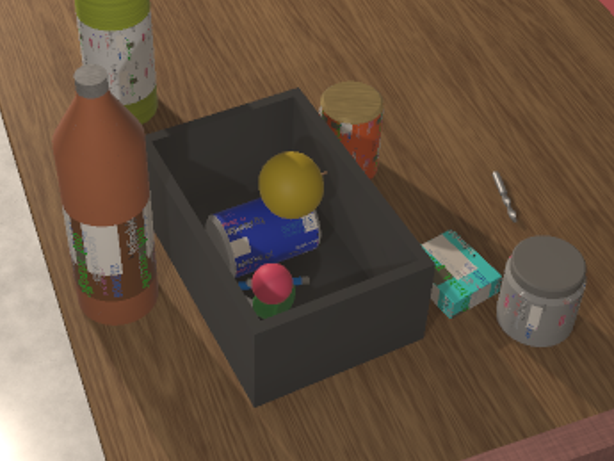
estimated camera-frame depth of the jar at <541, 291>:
118.7cm
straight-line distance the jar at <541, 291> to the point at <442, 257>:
14.5cm
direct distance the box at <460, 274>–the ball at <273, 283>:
21.8cm
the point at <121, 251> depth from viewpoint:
117.4cm
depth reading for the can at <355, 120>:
132.7cm
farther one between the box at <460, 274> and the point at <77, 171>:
the box at <460, 274>
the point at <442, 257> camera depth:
129.8cm
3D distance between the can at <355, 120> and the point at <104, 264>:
33.7cm
